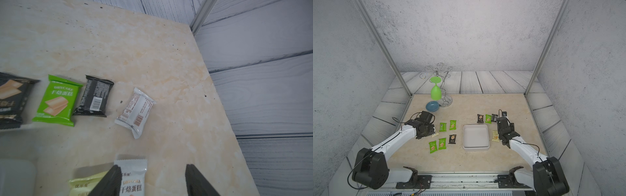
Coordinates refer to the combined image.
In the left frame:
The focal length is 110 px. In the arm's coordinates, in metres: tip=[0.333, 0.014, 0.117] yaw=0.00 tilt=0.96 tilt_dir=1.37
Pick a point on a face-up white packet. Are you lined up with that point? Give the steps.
Face-up white packet: at (136, 176)
Spot straight below the gripper: (137, 163)
Offset right in the image ≈ -0.002 m
Offset up in the image ≈ -0.016 m
Image right, in the arm's axes = (cos(yaw), sin(yaw)) = (cos(0.00), sin(0.00)) = (1.000, 0.000)
Image up, in the arm's axes = (-sin(yaw), cos(yaw)) = (0.000, 1.000)
Move = offset right × image right + offset up × image up = -0.002 × (1.000, 0.000) + (-0.016) × (0.000, 1.000) = (-0.002, -0.016) m
Goal = tip + move = (0.333, 0.014) + (-0.002, -0.016) = (0.331, -0.002) m
Length of the move = √((-0.002)² + (-0.016)²) = 0.016 m
Lined up (within 0.02 m)? 0.016 < 0.02, so yes
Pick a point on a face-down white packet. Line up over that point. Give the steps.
Face-down white packet: at (136, 112)
Spot straight below the gripper: (137, 163)
Offset right in the image ≈ -0.011 m
Offset up in the image ≈ 0.081 m
Image right, in the arm's axes = (cos(yaw), sin(yaw)) = (cos(0.00), sin(0.00)) = (1.000, 0.000)
Image up, in the arm's axes = (-sin(yaw), cos(yaw)) = (0.000, 1.000)
Move = offset right × image right + offset up × image up = -0.011 × (1.000, 0.000) + 0.081 × (0.000, 1.000) = (-0.011, 0.081) m
Goal = tip + move = (0.333, 0.014) + (-0.011, 0.081) = (0.322, 0.095) m
Length of the move = √((-0.011)² + 0.081²) = 0.082 m
Already lined up (within 0.02 m)? 0.082 ≥ 0.02, so no
